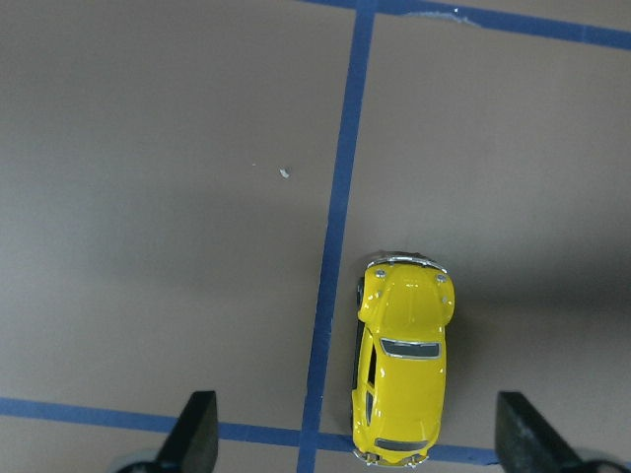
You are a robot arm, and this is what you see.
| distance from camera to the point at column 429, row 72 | 0.216 m |
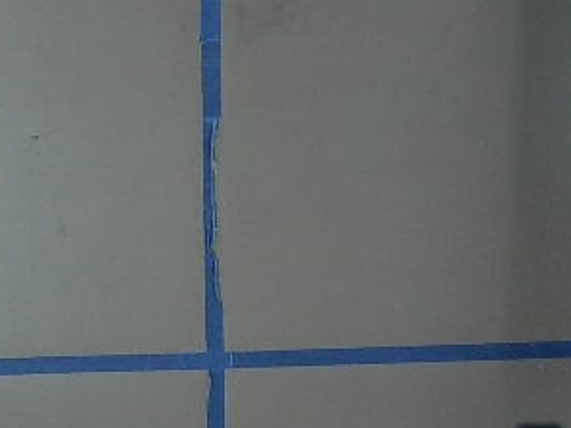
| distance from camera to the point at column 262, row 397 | 0.528 m |
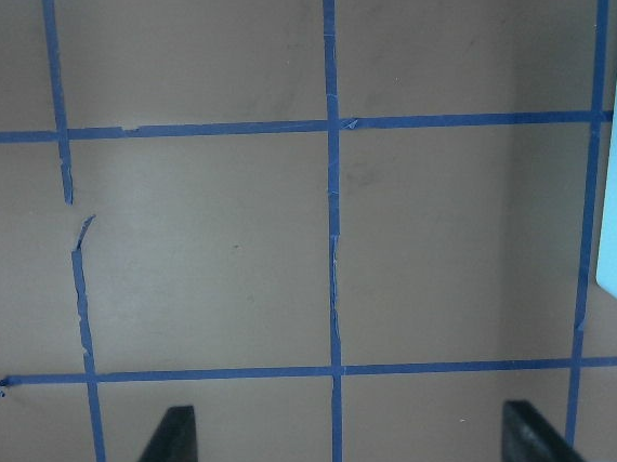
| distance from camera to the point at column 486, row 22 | 0.439 m |
